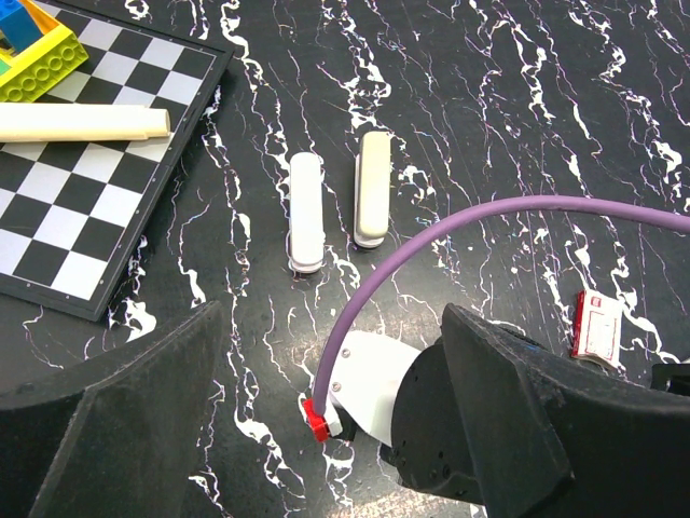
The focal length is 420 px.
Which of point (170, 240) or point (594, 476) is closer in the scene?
point (594, 476)

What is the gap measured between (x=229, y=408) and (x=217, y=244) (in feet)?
0.50

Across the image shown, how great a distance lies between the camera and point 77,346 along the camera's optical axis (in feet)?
1.19

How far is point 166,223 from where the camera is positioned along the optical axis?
40.9cm

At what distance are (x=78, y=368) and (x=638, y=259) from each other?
517mm

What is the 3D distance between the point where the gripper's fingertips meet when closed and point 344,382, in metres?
0.10

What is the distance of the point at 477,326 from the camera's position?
118mm

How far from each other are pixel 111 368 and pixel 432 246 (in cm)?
37.1

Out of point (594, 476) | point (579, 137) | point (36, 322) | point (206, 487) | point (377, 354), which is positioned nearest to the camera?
point (594, 476)

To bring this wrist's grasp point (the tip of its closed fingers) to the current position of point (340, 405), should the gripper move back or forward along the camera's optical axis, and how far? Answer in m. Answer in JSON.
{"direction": "forward", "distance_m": 0.089}

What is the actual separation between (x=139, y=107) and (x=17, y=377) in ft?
0.85

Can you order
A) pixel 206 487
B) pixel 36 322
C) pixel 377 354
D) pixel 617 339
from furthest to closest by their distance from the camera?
pixel 617 339 → pixel 36 322 → pixel 206 487 → pixel 377 354

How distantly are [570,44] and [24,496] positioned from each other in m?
0.67

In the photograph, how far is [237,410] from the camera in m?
0.36

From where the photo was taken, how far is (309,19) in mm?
512

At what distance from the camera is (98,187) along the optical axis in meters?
0.39

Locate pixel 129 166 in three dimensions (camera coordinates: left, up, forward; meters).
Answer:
(0.198, 0.091, 0.401)

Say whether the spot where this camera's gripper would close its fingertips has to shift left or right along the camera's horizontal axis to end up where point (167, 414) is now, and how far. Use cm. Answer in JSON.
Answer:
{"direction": "left", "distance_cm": 4.0}

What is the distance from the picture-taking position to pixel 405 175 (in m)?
0.45

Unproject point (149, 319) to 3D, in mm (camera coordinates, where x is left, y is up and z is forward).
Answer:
(168, -51, 377)

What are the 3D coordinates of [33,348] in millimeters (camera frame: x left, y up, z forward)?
(262, -74, 360)

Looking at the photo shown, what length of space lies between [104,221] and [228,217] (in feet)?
0.36

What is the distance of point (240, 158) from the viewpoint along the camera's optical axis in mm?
440

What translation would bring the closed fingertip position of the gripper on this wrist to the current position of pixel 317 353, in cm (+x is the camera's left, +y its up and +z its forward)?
(1.6, -6.4, 23.2)

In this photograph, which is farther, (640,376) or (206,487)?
(640,376)

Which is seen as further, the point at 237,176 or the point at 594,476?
the point at 237,176

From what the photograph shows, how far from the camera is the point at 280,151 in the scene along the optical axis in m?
0.45
